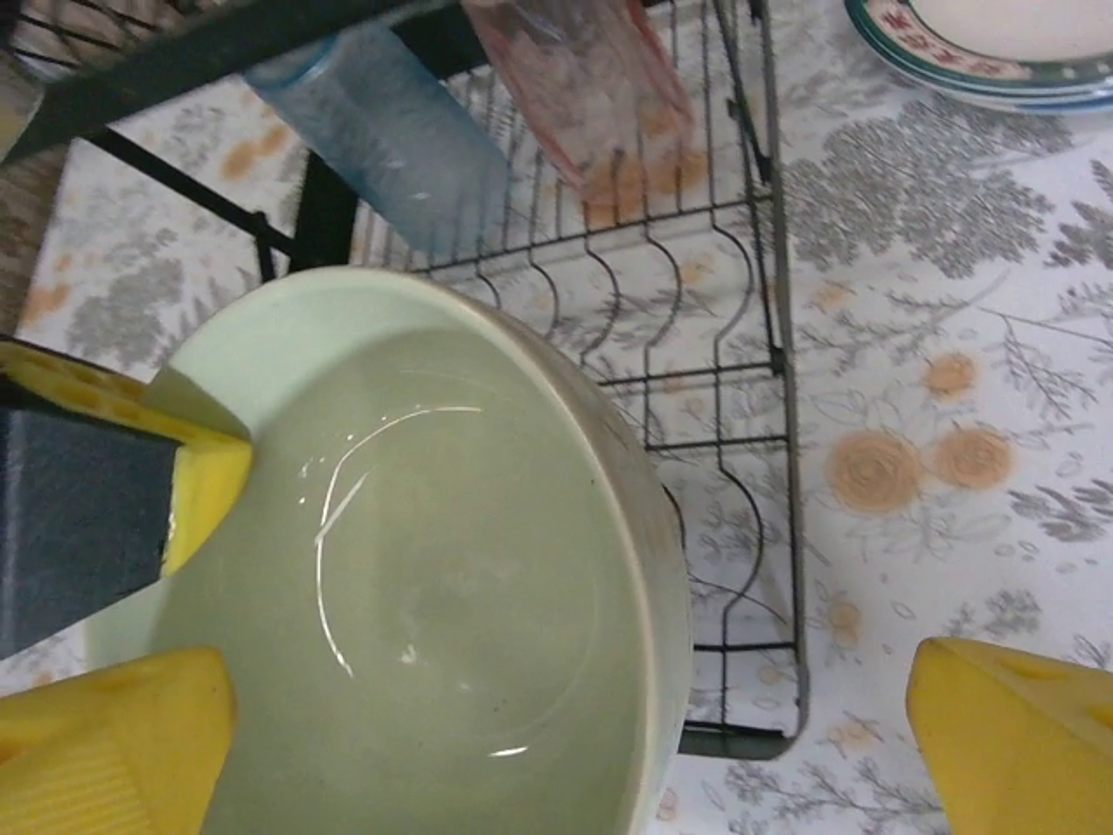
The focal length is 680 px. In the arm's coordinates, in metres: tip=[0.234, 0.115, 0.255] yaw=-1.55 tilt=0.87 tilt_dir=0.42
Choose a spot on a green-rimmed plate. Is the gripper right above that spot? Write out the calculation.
Green-rimmed plate: at (992, 44)
Where the gripper would land: (624, 672)
Offset right in the picture ≈ 0.129 m
Offset up in the picture ≈ 0.272 m
Picture right, in the arm's axes = (cos(yaw), sin(yaw)) = (cos(-1.55), sin(-1.55)) = (0.021, -1.000)
Picture up, in the arm's axes = (-sin(yaw), cos(yaw)) = (1.000, 0.021)
Move = offset right · picture right + offset up · picture up = 0.129 · (0.021, -1.000) + 0.272 · (1.000, 0.021) = (0.275, -0.123) m
New position = tip + move = (0.234, 0.115) + (0.275, -0.123) = (0.509, -0.008) m
Distance to move = √(0.275² + (-0.123)²) = 0.301 m
Lined up (within 0.02 m)? 0.301 ≥ 0.02, so no
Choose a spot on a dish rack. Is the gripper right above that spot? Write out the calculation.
Dish rack: at (663, 291)
Where the gripper would land: (624, 672)
Offset right in the picture ≈ -0.046 m (measured in the arm's xy plane; from this camera angle, the point appears right of the landing spot)
Offset up in the picture ≈ 0.194 m
Picture right, in the arm's axes = (cos(yaw), sin(yaw)) = (cos(-1.55), sin(-1.55)) = (0.021, -1.000)
Picture up, in the arm's axes = (-sin(yaw), cos(yaw)) = (1.000, 0.021)
Move = offset right · picture right + offset up · picture up = -0.046 · (0.021, -1.000) + 0.194 · (1.000, 0.021) = (0.193, 0.050) m
New position = tip + move = (0.234, 0.115) + (0.193, 0.050) = (0.427, 0.165) m
Distance to move = √(0.193² + 0.050²) = 0.199 m
Lined up (within 0.02 m)? 0.199 ≥ 0.02, so no
